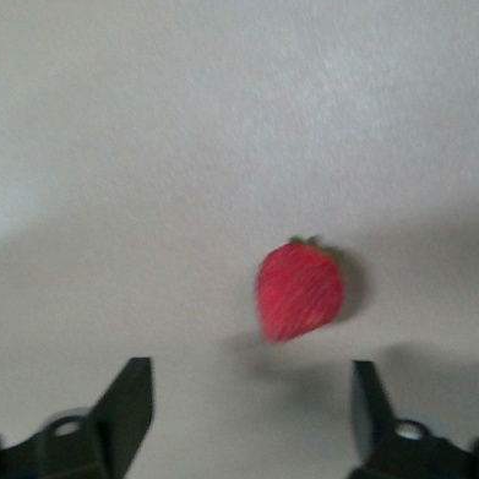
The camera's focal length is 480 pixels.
How broad is the red strawberry at pixel column 298, row 282 in cm?
3.2
Estimate the distance from the camera to the red strawberry at pixel column 298, row 282. Report lengths in cm.
17.1
